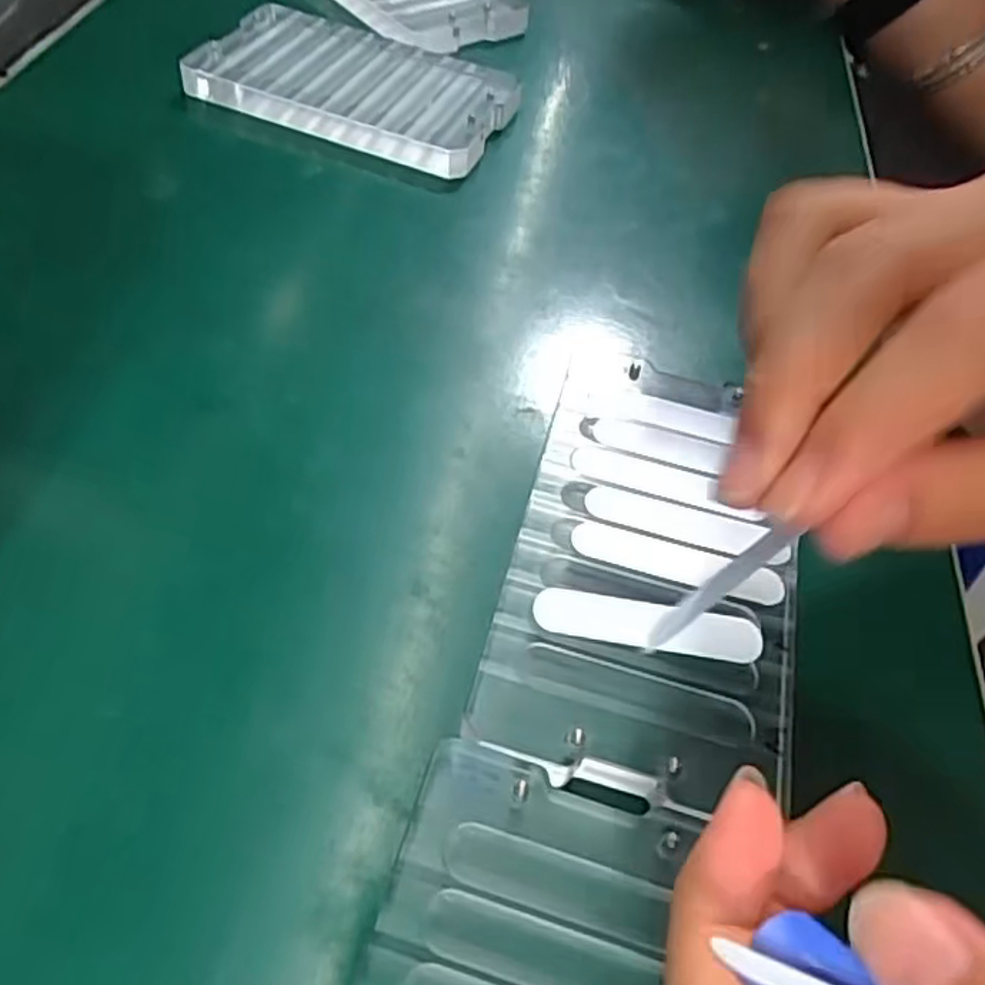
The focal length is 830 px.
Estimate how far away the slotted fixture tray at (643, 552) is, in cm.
20.9
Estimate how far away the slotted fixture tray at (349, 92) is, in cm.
33.5
